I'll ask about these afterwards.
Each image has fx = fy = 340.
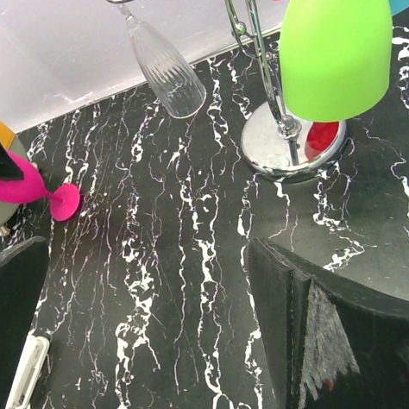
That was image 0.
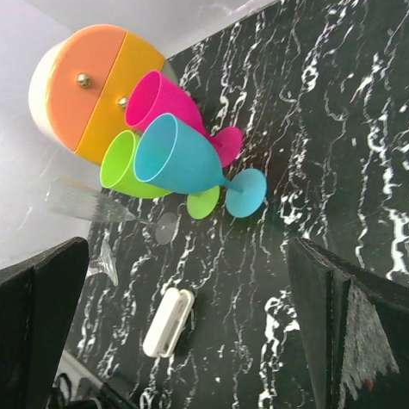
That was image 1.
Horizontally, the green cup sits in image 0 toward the right.
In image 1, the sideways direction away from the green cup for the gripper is right.
